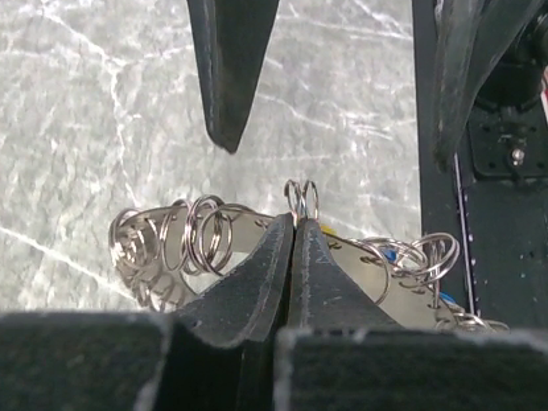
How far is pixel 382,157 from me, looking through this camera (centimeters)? 45.7 cm
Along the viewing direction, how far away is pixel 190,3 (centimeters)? 14.5 cm
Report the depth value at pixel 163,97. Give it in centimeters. 54.0 cm
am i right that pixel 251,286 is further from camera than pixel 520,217 no
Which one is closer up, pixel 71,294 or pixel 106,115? pixel 71,294
